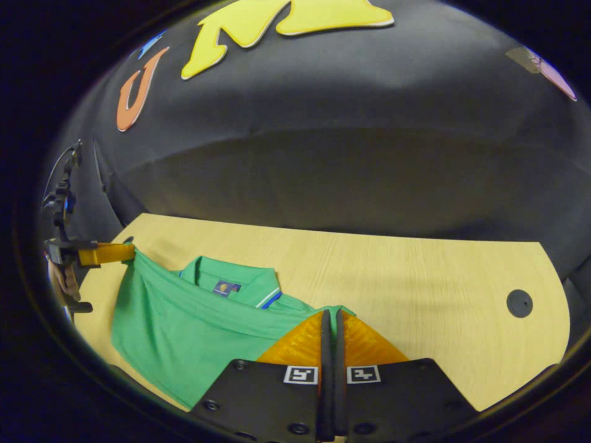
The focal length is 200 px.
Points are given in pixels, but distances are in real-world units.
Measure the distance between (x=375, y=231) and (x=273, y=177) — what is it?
0.595 feet

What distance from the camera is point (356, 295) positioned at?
201 millimetres

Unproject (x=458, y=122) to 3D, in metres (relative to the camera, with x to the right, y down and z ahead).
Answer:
(0.175, -0.132, 0.136)

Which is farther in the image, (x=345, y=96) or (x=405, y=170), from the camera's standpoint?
(x=405, y=170)

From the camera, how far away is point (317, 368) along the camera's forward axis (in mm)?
61

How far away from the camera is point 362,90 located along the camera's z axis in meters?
0.16

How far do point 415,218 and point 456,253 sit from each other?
0.286 feet

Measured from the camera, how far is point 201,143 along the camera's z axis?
28.8 centimetres

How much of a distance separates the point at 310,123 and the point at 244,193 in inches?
6.86

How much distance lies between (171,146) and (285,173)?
265 millimetres

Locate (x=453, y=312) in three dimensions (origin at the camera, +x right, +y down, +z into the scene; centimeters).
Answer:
(16.6, 11.4, 14.0)

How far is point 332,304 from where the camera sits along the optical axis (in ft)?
0.65

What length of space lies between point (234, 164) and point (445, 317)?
36.9cm

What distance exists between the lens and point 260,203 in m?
0.33

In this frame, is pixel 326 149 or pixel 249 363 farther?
pixel 326 149

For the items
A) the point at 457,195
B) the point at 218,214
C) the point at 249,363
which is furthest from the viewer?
the point at 218,214

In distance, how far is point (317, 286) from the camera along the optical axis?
0.23 metres

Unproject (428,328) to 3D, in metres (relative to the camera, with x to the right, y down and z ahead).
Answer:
(0.130, 0.125, 0.138)

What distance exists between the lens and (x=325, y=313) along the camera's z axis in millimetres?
129

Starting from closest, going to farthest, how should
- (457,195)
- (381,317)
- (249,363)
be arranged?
(249,363) → (381,317) → (457,195)

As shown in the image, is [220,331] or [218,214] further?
[218,214]

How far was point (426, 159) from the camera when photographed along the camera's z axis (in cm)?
18.6

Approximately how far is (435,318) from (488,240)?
20.8 centimetres
